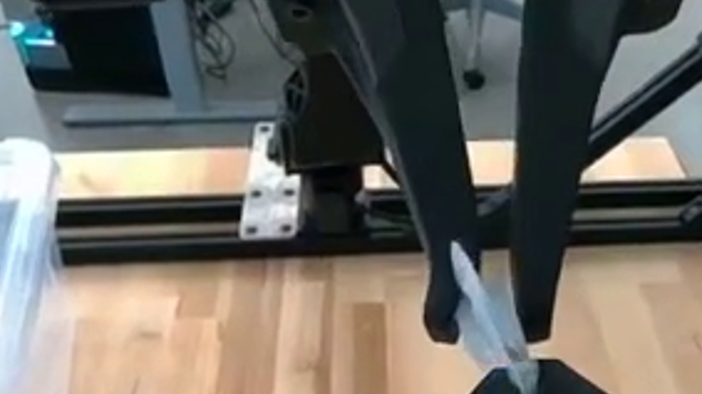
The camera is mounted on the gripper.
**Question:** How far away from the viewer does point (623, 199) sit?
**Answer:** 76.9 centimeters or so.

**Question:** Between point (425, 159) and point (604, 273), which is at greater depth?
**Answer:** I think point (604, 273).

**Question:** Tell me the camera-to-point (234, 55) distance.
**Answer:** 266.3 centimeters, roughly.

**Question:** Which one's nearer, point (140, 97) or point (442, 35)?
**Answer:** Point (442, 35), I think.

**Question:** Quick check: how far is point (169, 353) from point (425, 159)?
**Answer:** My estimate is 57.5 centimeters.

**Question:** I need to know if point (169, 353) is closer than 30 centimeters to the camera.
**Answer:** No

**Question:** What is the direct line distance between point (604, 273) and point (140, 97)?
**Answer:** I'd say 200.9 centimeters.

